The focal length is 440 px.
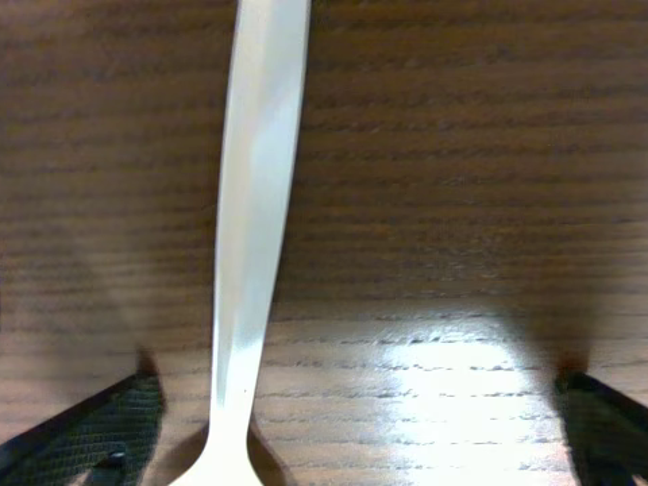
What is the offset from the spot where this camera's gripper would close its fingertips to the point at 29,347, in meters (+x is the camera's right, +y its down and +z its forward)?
(-0.067, -0.012, 0.000)

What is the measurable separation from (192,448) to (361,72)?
0.090m

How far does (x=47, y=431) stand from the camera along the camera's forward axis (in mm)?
70

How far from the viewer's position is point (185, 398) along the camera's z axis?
97mm

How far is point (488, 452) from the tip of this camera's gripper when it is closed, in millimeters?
35

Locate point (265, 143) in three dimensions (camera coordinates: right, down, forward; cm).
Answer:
(-1.0, -1.6, 7.4)

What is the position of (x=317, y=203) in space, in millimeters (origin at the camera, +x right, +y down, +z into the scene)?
(-1, -7, 78)

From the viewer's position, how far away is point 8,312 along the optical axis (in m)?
0.092

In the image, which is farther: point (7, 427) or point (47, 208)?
point (7, 427)

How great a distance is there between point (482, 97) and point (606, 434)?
6.4 centimetres

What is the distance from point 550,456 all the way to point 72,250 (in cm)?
11.2

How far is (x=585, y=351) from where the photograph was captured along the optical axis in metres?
0.086

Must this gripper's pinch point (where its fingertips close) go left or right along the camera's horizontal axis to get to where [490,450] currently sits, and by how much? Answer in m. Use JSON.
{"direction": "right", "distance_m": 0.032}

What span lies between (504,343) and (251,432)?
0.194ft

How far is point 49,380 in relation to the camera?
98 mm

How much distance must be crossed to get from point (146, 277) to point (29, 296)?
25 millimetres

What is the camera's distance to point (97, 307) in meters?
0.090

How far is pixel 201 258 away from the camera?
84 millimetres

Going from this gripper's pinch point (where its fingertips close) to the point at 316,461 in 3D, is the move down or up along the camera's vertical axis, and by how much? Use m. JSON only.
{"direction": "down", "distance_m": 0.017}

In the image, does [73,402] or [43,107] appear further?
[73,402]

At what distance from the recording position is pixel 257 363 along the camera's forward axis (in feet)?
0.300

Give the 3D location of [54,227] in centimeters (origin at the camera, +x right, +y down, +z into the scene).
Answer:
(-4.9, -0.3, 8.4)

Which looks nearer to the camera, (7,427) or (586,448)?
(586,448)

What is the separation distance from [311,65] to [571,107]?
0.140ft

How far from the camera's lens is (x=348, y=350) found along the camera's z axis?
90mm
